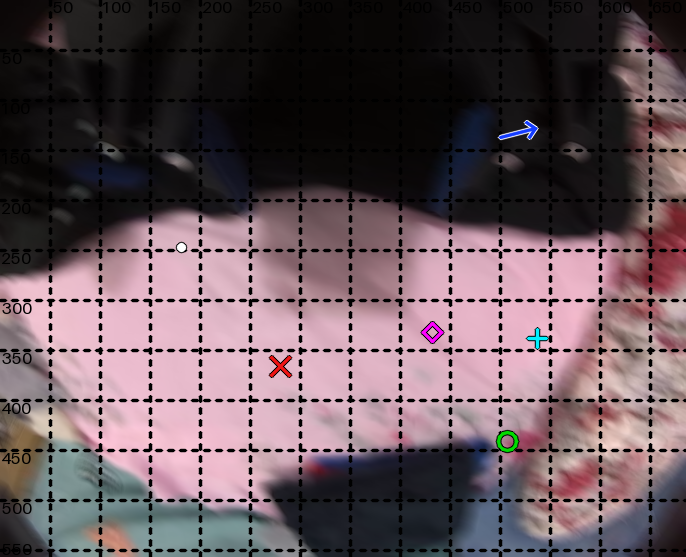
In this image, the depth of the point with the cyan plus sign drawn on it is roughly 0.187 metres.
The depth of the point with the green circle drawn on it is 0.243 metres.
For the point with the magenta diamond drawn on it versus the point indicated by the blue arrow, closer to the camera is the point indicated by the blue arrow.
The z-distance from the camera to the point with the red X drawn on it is 0.198 metres.
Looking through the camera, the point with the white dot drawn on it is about 0.156 metres away.
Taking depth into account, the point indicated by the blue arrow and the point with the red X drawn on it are 0.212 metres apart.
